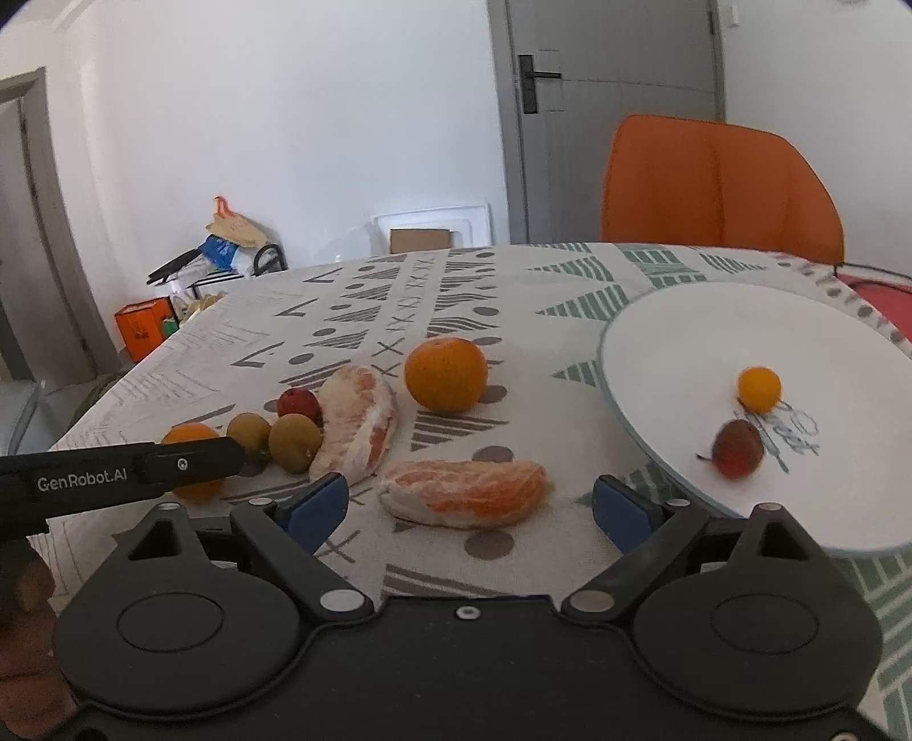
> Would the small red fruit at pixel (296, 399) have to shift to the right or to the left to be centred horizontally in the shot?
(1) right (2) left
1
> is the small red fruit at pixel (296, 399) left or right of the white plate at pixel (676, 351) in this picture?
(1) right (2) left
2
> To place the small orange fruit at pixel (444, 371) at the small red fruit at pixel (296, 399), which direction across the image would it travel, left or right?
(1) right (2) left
2
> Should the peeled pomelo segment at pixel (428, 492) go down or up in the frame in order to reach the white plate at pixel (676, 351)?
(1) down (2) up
2
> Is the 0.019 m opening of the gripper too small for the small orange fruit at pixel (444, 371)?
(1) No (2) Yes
2
